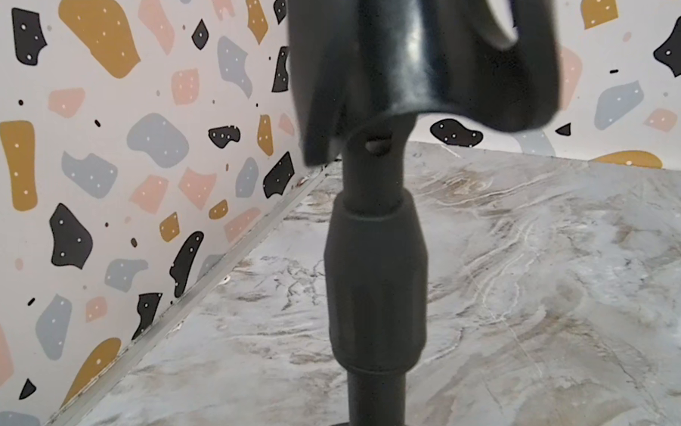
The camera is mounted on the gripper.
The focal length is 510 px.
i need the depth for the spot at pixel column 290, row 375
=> Looks like 27.8cm.
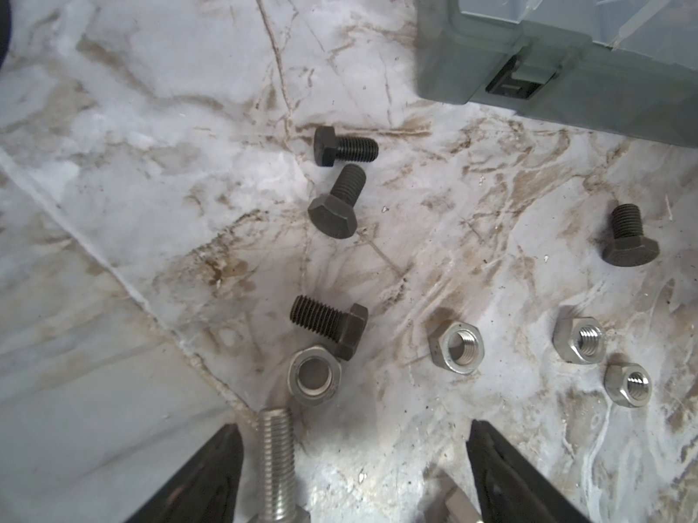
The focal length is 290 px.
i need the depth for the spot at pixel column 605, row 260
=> Looks like 17.9cm.
